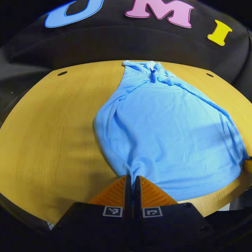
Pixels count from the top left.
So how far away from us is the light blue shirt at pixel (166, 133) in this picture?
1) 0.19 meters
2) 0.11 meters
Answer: 1
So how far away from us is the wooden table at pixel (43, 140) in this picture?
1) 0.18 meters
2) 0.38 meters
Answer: 1
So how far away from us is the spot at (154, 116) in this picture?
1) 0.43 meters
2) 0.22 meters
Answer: 2
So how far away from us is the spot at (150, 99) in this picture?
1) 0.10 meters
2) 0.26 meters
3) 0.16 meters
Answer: 2
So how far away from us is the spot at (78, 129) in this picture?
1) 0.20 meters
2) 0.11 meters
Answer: 1
